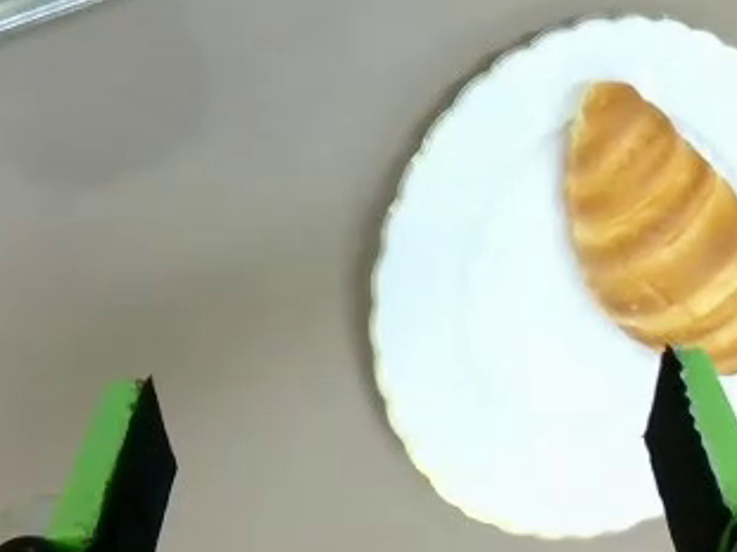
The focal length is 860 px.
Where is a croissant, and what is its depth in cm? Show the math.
Position in the image: (662, 224)
Endpoints: (592, 299), (721, 175)
Size in the image = sqrt((721 - 592)^2 + (299 - 175)^2) = 179 px
Physical size ≈ 7.0 cm
Depth = focal length * physical size / size in the image = 860 * 7.0 / 179 = 33.6 cm
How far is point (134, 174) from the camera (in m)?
0.299
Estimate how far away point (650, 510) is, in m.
0.355
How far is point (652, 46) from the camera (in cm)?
33.2
